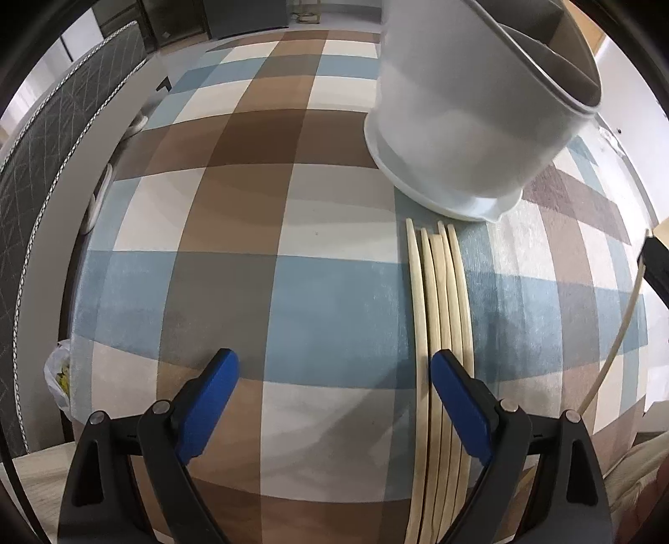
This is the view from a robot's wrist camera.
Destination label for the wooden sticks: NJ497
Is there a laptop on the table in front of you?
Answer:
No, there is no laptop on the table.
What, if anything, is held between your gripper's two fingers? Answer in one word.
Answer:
Nothing.
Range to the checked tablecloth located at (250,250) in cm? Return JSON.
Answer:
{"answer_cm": 13.1}
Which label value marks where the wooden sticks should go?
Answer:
The wooden sticks should go to NJ497.
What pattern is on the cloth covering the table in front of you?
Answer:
It has a checked pattern of brown, blue and white.
